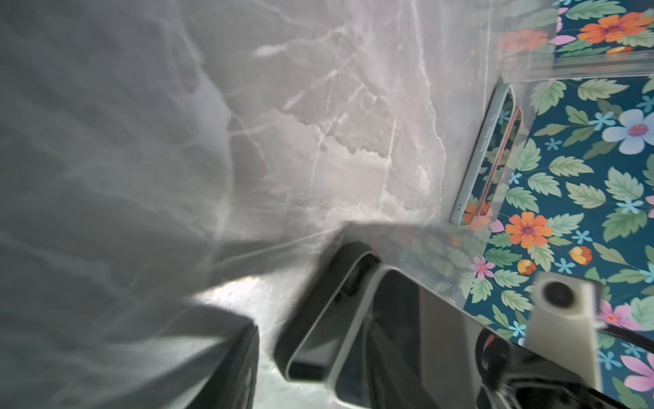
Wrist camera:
Is the case located at 311,311 within a radius of 0.033 metres around the gripper fingertips?
Options: No | Yes
-> Yes
